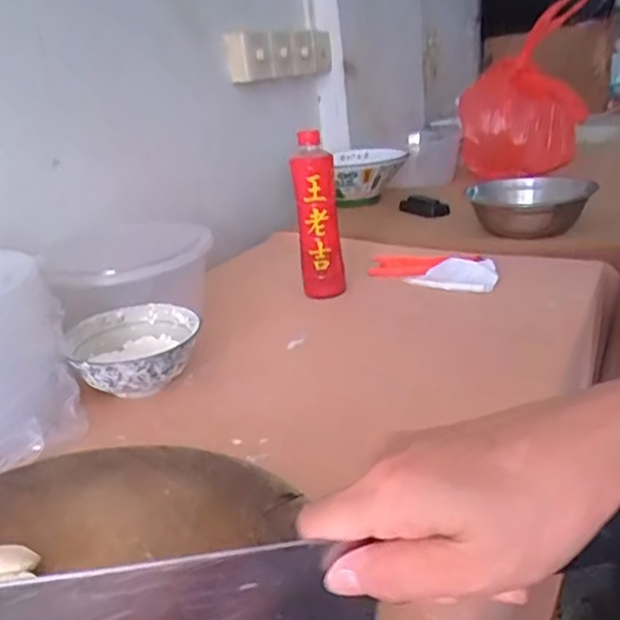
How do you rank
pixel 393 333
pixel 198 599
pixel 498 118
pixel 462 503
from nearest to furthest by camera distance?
pixel 462 503, pixel 198 599, pixel 393 333, pixel 498 118

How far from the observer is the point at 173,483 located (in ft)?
1.48

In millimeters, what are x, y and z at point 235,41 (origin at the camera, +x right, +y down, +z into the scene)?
(-140, -501, 1154)

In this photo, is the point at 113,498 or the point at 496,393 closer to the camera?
the point at 113,498

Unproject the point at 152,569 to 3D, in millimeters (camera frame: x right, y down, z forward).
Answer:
(-57, 94, 223)

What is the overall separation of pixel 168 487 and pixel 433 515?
28.7cm

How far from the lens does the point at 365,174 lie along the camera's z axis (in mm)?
1273

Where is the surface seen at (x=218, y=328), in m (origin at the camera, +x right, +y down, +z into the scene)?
(-0.167, 0.034, 1.121)

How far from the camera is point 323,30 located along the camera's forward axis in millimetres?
1375

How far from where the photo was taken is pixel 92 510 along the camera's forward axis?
1.412 feet

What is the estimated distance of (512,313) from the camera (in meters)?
0.91

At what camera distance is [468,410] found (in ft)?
3.24

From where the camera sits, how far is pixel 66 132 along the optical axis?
86.1cm

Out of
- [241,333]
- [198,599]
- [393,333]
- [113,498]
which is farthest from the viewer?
[241,333]

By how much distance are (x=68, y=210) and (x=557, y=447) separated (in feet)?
2.67

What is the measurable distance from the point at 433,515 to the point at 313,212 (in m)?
0.67

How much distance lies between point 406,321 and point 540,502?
72.6 centimetres

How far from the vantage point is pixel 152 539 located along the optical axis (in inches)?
15.82

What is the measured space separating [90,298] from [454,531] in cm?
60.9

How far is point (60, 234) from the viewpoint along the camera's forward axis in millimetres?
879

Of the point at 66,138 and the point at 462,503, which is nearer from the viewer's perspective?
the point at 462,503

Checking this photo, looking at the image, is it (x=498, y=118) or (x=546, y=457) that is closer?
(x=546, y=457)

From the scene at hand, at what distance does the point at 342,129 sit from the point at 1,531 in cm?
126.2
